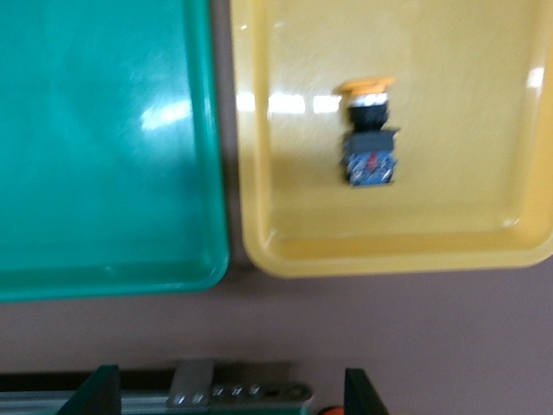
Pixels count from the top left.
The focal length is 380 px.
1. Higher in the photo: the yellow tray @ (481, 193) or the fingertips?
In the photo, the yellow tray @ (481, 193) appears higher than the fingertips.
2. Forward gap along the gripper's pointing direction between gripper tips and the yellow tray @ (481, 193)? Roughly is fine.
Approx. 17 cm.
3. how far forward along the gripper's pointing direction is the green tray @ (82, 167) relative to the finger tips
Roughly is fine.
16 cm or so.
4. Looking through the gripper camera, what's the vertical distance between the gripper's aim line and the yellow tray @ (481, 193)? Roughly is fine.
Just 8 cm up.
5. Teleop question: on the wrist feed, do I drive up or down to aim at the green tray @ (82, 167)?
Up, toward the green tray @ (82, 167).
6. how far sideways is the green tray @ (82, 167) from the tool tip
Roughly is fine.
Around 13 cm left.
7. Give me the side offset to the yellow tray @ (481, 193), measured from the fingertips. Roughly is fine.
It comes to 20 cm right.
